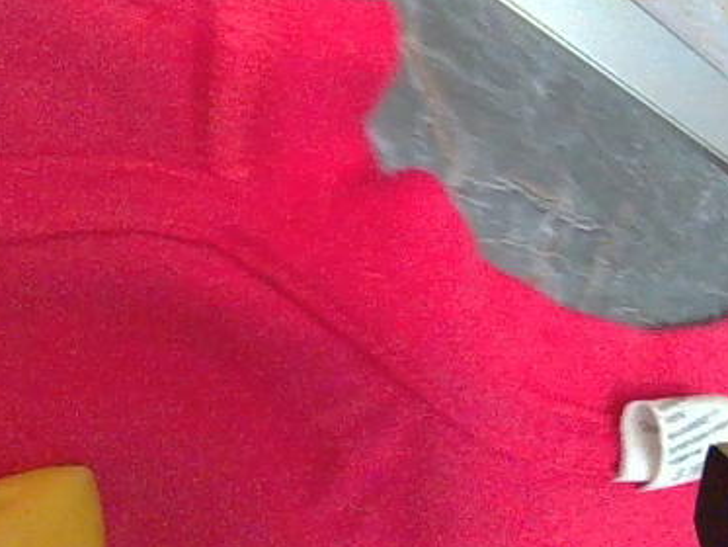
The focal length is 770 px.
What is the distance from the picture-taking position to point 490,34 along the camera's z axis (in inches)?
5.22

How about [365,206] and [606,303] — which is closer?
[365,206]

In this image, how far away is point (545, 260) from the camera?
142 mm

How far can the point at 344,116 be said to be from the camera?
0.372 ft

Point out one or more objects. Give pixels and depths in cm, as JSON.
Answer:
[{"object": "small white tag", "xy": [676, 436], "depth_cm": 14.7}, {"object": "red cloth", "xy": [162, 374], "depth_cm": 10.2}]

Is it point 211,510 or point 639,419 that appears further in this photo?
point 639,419

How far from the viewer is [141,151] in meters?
0.099

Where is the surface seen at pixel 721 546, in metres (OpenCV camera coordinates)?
(0.040, 0.030, 0.087)

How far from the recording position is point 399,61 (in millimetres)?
122

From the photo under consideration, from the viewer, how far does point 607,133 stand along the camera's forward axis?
150 mm

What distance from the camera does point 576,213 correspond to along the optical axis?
0.480ft

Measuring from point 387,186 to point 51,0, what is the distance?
53 millimetres

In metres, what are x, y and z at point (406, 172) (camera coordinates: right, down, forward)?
(0.007, -0.016, 0.123)

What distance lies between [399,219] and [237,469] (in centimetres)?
4.2

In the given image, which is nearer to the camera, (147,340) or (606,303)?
(147,340)

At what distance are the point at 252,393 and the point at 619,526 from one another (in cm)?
8.4

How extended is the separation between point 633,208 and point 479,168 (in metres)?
0.042

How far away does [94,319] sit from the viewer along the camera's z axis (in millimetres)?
97
